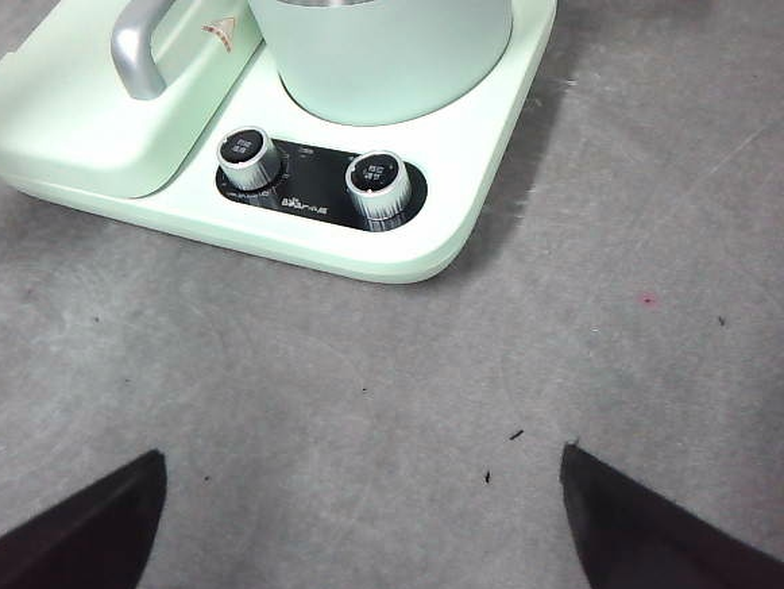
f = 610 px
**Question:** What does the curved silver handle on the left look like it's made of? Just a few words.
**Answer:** Metal or silver-coated plastic

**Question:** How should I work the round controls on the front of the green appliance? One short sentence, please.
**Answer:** Grip a knob by its ridged silver side and turn it gently.

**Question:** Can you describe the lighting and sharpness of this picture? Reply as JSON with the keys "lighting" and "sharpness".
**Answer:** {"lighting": "bright, with the pale appliance washed out in places", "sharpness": "a little soft and grainy, with small lettering hard to read"}

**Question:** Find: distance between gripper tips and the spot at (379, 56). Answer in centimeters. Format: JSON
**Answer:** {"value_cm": 26.6}

